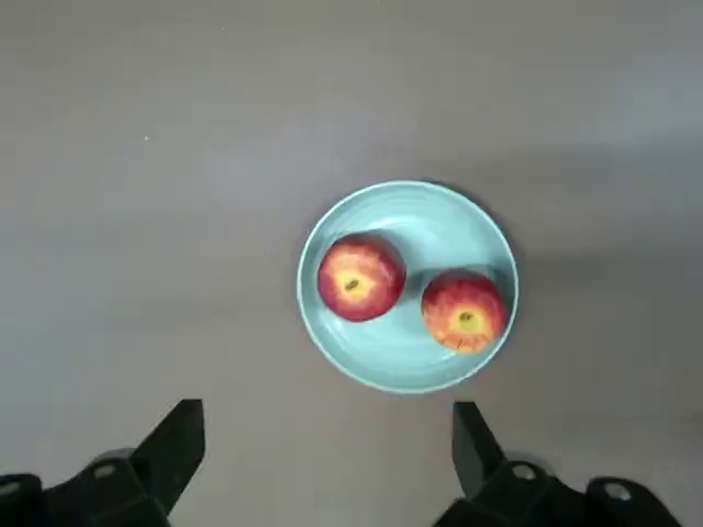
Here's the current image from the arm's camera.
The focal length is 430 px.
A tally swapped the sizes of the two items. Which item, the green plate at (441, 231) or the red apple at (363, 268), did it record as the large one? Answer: the red apple
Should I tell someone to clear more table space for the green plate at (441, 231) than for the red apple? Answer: yes
